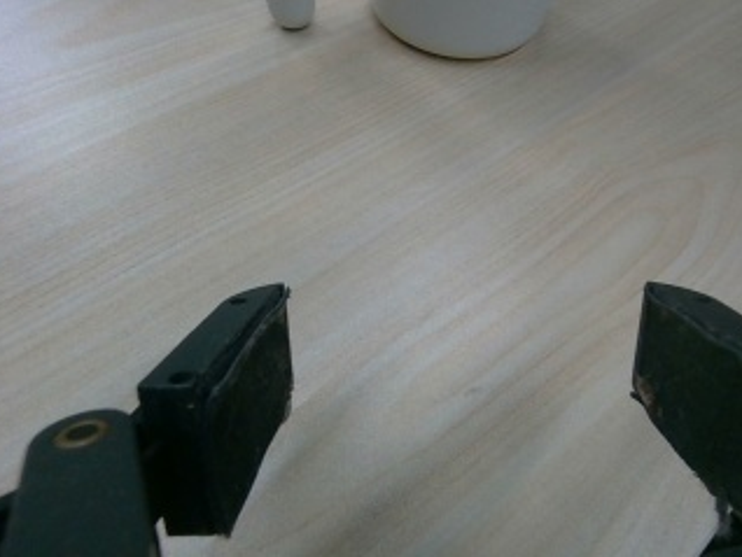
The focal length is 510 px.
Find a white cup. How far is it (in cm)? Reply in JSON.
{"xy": [460, 26], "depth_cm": 17.9}
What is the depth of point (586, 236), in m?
0.15
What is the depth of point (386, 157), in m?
0.16
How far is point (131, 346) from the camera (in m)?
0.12
